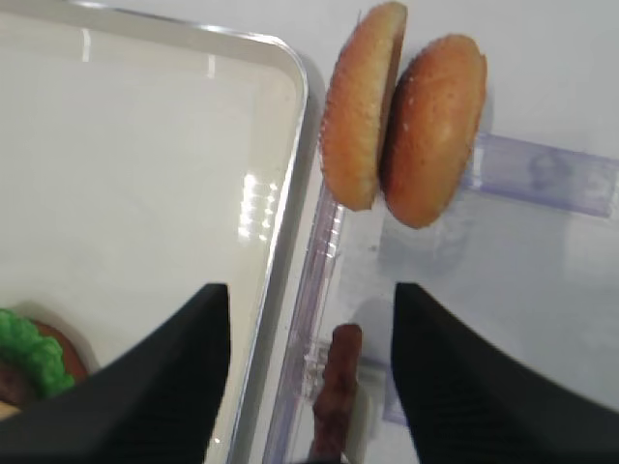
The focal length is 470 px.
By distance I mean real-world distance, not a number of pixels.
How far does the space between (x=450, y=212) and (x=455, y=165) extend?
0.094m

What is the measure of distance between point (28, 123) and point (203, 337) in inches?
11.60

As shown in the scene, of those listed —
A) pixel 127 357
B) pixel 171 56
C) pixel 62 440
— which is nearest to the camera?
pixel 62 440

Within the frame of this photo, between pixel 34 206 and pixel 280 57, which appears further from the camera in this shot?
pixel 34 206

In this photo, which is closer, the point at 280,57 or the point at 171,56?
the point at 280,57

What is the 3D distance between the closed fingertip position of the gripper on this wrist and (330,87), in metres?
0.114

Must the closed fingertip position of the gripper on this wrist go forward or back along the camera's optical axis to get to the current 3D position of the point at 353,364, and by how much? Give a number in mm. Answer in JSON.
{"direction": "forward", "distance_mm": 104}

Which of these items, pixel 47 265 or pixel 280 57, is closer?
pixel 280 57

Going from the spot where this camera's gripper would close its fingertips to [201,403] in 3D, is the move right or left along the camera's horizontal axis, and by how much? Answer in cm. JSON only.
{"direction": "left", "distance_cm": 2.2}

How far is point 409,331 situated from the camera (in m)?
0.105

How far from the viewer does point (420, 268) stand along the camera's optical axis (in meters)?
0.291

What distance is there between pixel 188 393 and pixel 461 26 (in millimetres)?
269

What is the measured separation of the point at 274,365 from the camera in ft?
1.004

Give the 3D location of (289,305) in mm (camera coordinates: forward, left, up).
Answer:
(304, 15, -57)

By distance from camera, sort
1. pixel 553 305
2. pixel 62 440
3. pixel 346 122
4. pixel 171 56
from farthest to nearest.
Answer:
pixel 171 56 > pixel 553 305 > pixel 346 122 > pixel 62 440

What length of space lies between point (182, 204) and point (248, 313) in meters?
0.083

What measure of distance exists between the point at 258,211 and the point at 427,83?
14.2 centimetres

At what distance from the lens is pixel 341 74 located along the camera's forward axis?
0.637 feet

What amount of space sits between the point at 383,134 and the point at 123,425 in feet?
0.532

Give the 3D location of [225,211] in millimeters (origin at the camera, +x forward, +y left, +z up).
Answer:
(306, 56, 4)

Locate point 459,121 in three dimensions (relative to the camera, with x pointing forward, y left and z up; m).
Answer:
(0.194, -0.060, 0.039)

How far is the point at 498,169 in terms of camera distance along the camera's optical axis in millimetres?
282

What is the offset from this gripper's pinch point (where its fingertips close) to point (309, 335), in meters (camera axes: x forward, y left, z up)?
(0.180, 0.001, -0.051)

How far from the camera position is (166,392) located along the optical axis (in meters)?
0.074

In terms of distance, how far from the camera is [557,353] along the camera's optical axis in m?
0.281

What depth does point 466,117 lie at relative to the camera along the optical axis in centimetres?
19.4

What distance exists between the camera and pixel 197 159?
0.307 metres
